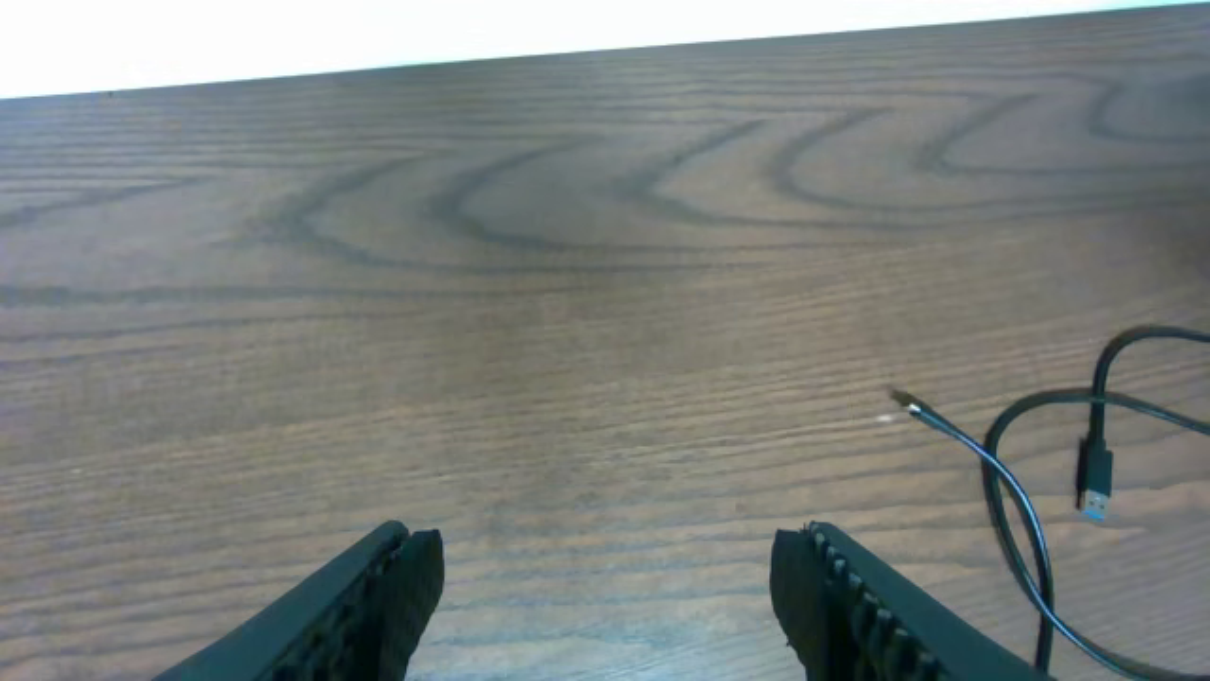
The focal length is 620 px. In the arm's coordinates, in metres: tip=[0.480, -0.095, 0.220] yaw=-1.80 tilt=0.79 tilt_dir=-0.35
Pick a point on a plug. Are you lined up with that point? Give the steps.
Plug: pixel (1093, 470)
Going straight down, the gripper lands at: (551, 550)
Gap right in the image ≈ 0.305 m
Gap up in the image ≈ 0.045 m
Image right, in the arm's axes = (cos(yaw), sin(yaw)) = (cos(-1.80), sin(-1.80)) = (-0.227, -0.974)
Image up, in the arm's axes = (-sin(yaw), cos(yaw)) = (0.974, -0.227)
Move = gap right · image right + gap up · image up = 0.305 · (-0.227, -0.974) + 0.045 · (0.974, -0.227) = (-0.025, -0.307) m
Goal = tip + move = (0.480, -0.095) + (-0.025, -0.307) = (0.455, -0.402) m
Length of the move = √((-0.025)² + (-0.307)²) = 0.308 m
Lined up (within 0.02 m)? 0.308 ≥ 0.02, so no
